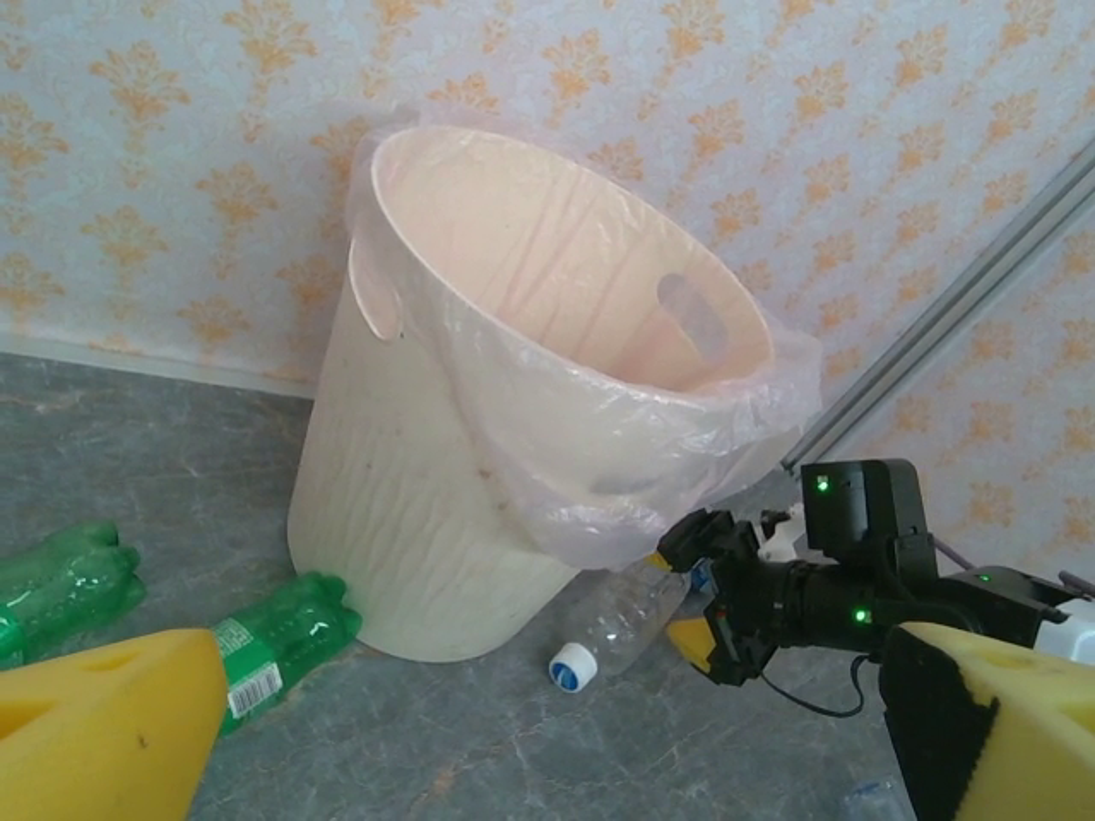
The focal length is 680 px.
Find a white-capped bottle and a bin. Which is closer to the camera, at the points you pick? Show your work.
White-capped bottle: at (625, 611), depth: about 54.6 cm
Bin: at (432, 440), depth: about 34.2 cm
Depths: 34.2 < 54.6
Closer: bin
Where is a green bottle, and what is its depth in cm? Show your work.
Location: (276, 640)
Edges: (248, 607), (298, 681)
Apparent size = sqrt((298 - 248)^2 + (681 - 607)^2) = 89 px
True size: about 5.4 cm
Depth = focal length * true size / apparent size = 680 * 5.4 / 89 = 41.3 cm
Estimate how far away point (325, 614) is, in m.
0.43
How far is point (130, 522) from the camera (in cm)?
46.8
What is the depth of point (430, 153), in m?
0.43
